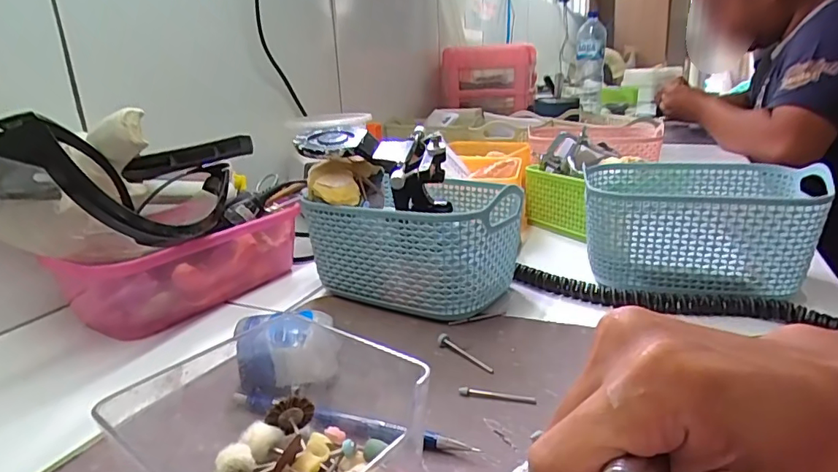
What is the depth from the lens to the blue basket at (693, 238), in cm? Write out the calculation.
Edge pixels: (586, 231), (823, 231)
Physical size parallel to the image plane ≈ 19.7 cm
Apparent size = 823 - 586 = 237 px
Focal length ≈ 510 px
Distance from the camera = focal length · physical size / apparent size = 510 · 19.7 / 237 = 42.4 cm
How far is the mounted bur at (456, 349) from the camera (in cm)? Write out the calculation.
Edge pixels: (439, 334), (492, 374)
Physical size parallel to the image plane ≈ 4.2 cm
Apparent size = √((492 - 439)² + (374 - 334)²) = 66 px
Distance from the camera = focal length · physical size / apparent size = 510 · 4.2 / 66 = 32.5 cm
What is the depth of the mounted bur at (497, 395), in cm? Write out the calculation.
Edge pixels: (458, 391), (536, 400)
Physical size parallel to the image plane ≈ 4.4 cm
Apparent size = √((536 - 458)² + (400 - 391)²) = 79 px
Distance from the camera = focal length · physical size / apparent size = 510 · 4.4 / 79 = 28.4 cm
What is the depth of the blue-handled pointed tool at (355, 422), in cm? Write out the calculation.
Edge pixels: (233, 398), (477, 451)
Physical size parallel to the image plane ≈ 13.0 cm
Apparent size = √((477 - 233)² + (451 - 398)²) = 250 px
Distance from the camera = focal length · physical size / apparent size = 510 · 13.0 / 250 = 26.5 cm
